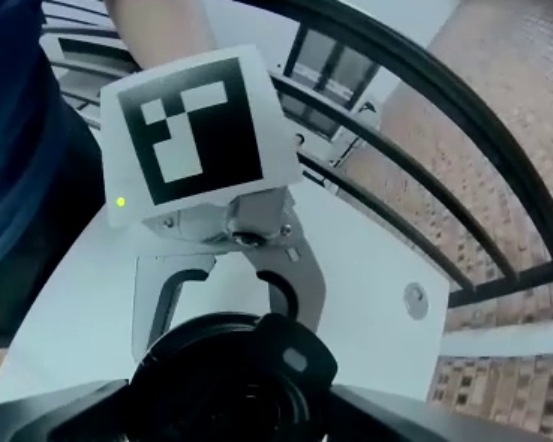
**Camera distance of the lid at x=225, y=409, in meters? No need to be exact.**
0.07 meters.

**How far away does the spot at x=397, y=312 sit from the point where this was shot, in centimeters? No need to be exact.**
34 centimeters.

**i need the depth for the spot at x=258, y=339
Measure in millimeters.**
85 millimeters.

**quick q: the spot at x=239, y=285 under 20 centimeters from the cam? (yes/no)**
No.

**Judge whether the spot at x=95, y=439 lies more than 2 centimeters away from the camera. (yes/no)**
Yes.

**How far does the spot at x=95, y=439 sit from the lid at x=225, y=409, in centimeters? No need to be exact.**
5 centimeters.

